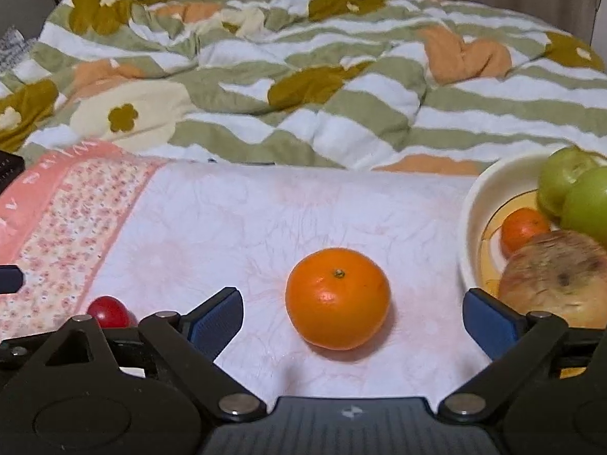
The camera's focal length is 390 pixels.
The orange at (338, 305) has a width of 6 cm.
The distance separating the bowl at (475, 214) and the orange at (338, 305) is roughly 11 cm.
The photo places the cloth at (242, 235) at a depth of 27 cm.
